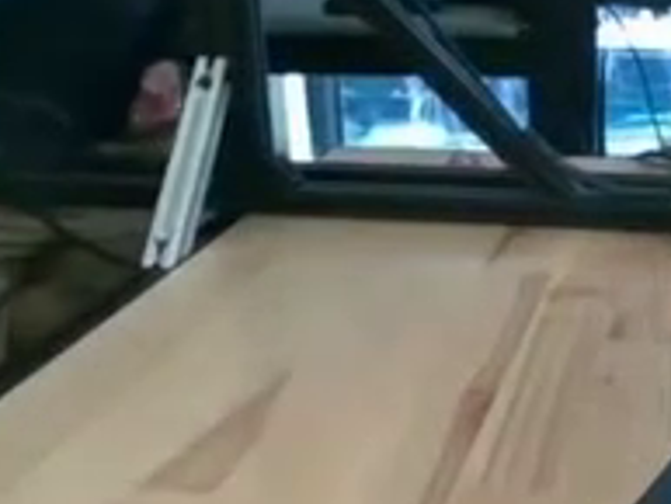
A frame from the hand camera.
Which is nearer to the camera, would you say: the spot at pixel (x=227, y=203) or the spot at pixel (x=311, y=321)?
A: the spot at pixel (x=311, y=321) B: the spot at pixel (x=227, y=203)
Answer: A
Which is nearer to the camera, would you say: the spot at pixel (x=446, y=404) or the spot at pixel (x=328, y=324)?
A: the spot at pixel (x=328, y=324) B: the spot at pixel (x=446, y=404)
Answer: B
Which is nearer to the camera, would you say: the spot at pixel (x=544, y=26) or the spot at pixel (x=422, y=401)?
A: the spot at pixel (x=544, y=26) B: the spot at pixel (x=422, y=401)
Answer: B
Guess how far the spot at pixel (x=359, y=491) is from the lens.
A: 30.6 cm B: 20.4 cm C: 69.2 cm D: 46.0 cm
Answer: D
